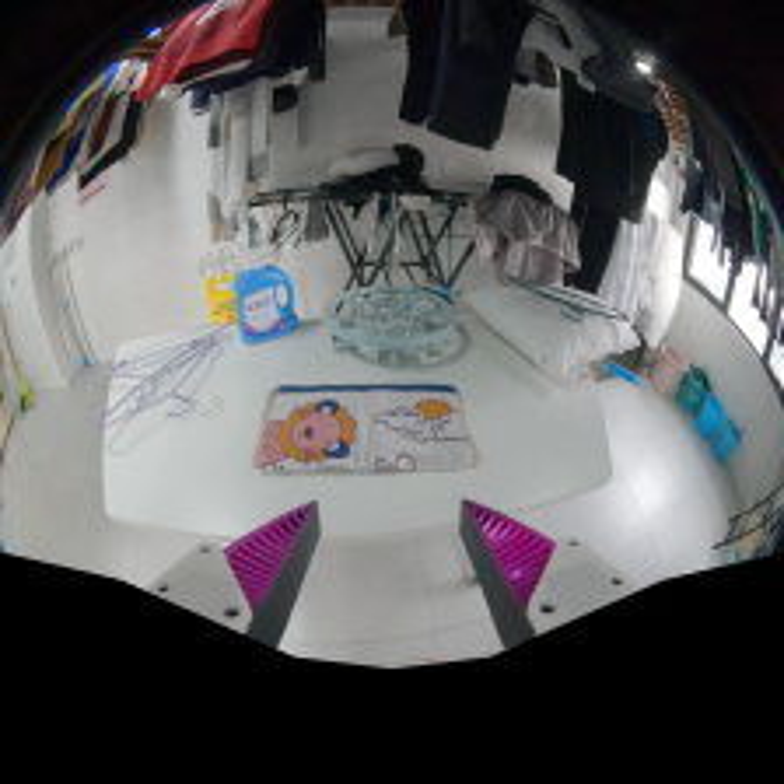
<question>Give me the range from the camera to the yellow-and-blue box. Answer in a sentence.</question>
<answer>I'd say 1488 millimetres.</answer>
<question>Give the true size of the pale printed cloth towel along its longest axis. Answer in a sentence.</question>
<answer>I'd guess 346 millimetres.</answer>
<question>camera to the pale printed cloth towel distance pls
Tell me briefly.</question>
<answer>Roughly 491 millimetres.</answer>
